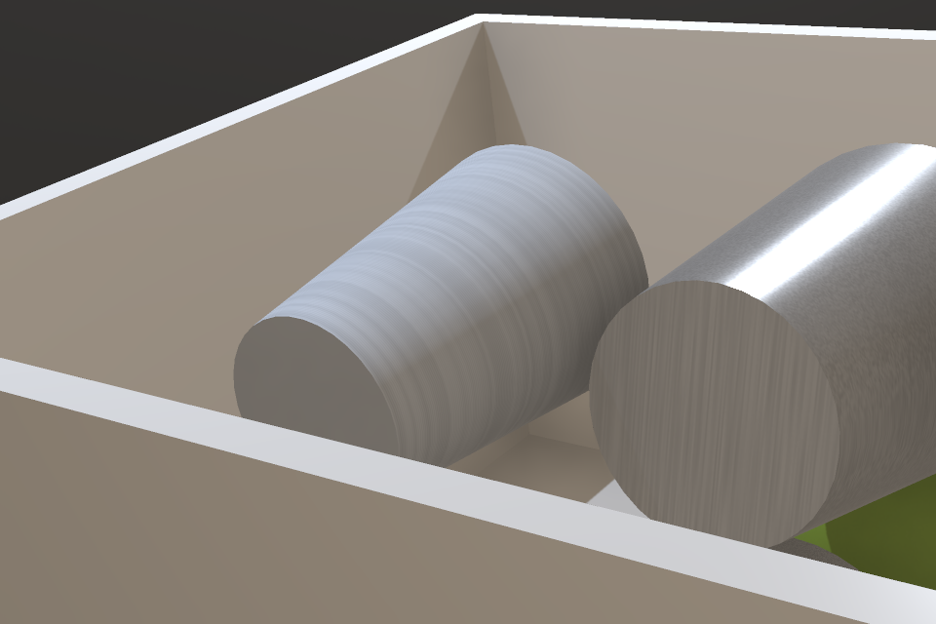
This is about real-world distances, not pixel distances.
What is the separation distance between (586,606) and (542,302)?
121 millimetres

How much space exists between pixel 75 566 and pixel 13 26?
0.637m

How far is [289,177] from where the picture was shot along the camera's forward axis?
0.500 metres

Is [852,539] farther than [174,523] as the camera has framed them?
Yes

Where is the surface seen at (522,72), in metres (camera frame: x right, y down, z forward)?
(0.019, -0.086, 0.568)

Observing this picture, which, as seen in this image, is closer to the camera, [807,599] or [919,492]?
[807,599]

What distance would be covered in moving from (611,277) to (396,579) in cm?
12.4

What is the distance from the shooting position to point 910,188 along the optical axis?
0.378 metres

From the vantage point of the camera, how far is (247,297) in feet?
1.614

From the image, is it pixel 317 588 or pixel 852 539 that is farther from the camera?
pixel 852 539

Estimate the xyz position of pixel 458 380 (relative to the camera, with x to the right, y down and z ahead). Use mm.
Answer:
(-2, 14, 329)

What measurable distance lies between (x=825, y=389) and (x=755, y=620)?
0.111m

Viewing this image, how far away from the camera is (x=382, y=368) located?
31.8 centimetres

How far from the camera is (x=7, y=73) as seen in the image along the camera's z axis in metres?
0.900

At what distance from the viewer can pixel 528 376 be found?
1.135 ft

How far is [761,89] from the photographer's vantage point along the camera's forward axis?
513 millimetres

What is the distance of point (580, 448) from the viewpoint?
2.025 feet
